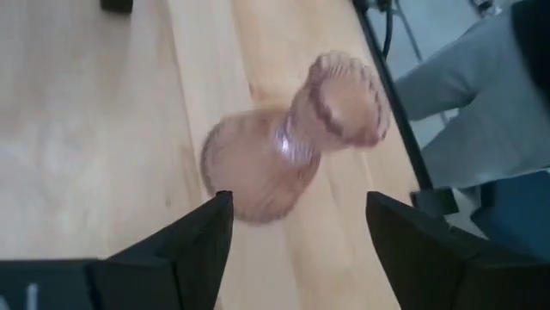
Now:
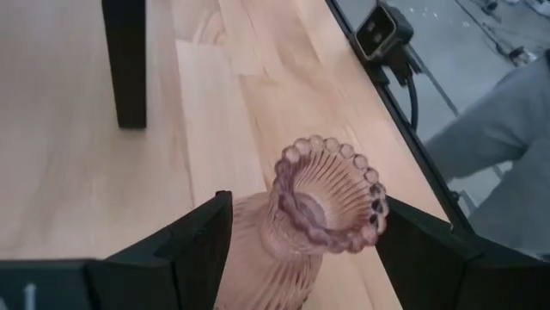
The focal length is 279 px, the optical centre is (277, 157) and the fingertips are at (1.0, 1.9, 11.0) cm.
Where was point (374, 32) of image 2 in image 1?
out of view
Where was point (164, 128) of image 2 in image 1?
[149, 15]
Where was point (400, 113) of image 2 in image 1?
[374, 39]
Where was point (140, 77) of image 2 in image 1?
out of view
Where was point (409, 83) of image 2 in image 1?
[388, 10]
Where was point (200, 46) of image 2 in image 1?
out of view
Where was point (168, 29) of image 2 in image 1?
out of view
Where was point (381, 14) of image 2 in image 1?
out of view
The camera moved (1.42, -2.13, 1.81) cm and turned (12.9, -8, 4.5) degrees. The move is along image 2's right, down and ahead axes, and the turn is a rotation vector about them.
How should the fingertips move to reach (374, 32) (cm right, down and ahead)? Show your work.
Match in image 1: out of view, so can't triangulate
Estimated depth ≈ 28.7 cm
Right of the camera ≈ 10.1 cm
Down from the camera ≈ -13.0 cm
From the fingertips = (right, down, depth) - fingertips = (10.1, -13.0, 28.7) - (1.0, 1.9, 11.0) = (9.1, -14.9, 17.7) cm
Between the fingers? no
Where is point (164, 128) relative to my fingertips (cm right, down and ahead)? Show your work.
Match in image 1: (149, 15)
Lens distortion: small
Without the rotation = (149, 15) rotated by (-12.9, 8, -4.5) degrees = (194, 100)
Parallax in x = 194 - 164 = 30 px
Pixels from centre = 194 - 277 = -83 px
Depth = (focal length * move right - pixels from centre * move ahead) / parallax = (279 * 1.42 - (-83) * 1.81) / 30 = (396.18 - (-150.23)) / 30 = 546.41 / 30 = 18.2 cm
Right of the camera = (x - centre x) * depth / focal length = (164 - 277) * 18.2 / 279 = -7.4 cm
Down from the camera = (y - centre y) * depth / focal length = (128 - 157) * 18.2 / 279 = -1.9 cm
From the fingertips = (right, down, depth) - fingertips = (-7.4, -1.9, 18.2) - (1.0, 1.9, 11.0) = (-8.4, -3.8, 7.2) cm
Between the fingers? no
